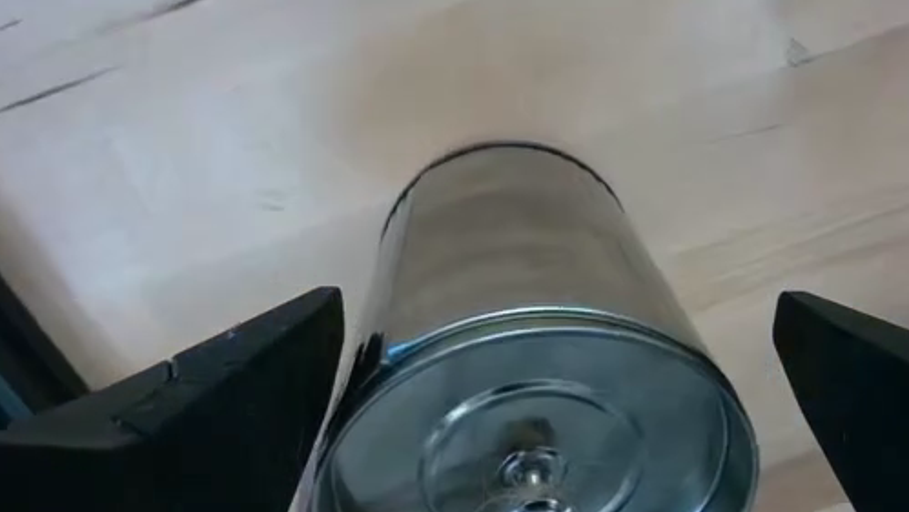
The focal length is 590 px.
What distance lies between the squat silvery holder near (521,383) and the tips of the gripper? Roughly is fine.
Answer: About 2 cm
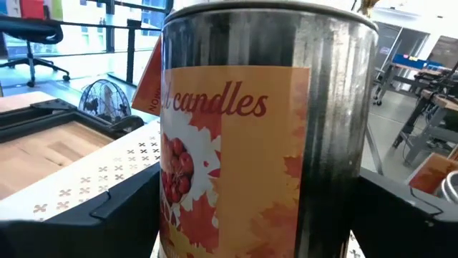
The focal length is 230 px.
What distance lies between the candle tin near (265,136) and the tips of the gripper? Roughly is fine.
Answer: About 5 cm
